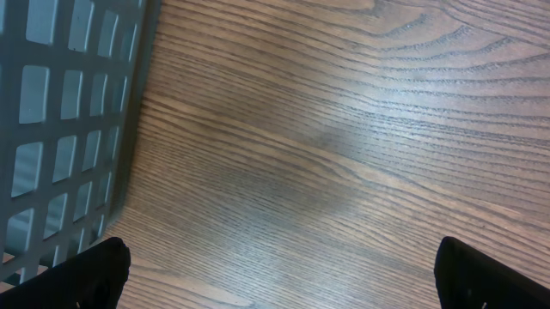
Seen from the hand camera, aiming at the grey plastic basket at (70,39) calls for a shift up.
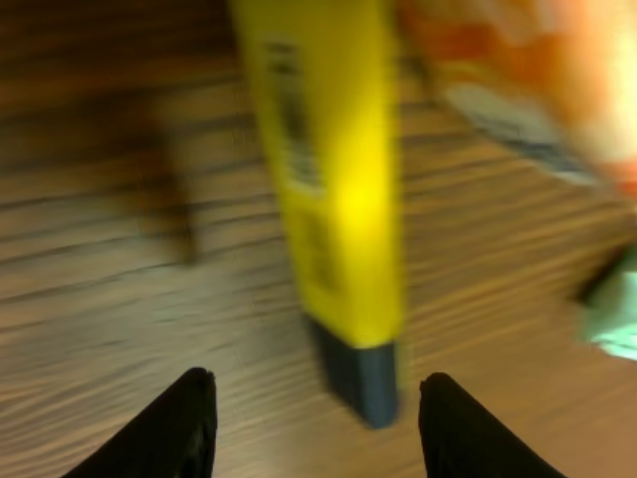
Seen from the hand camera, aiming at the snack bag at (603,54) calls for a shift up.
